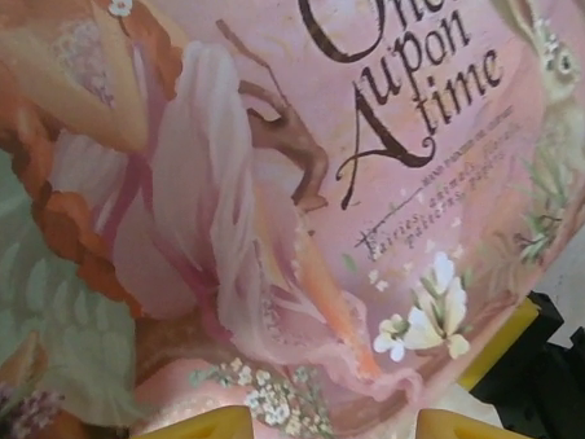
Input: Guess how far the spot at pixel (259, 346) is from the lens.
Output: 0.112m
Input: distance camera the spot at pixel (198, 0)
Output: 0.101m
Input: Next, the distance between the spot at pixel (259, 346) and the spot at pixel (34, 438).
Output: 0.045m
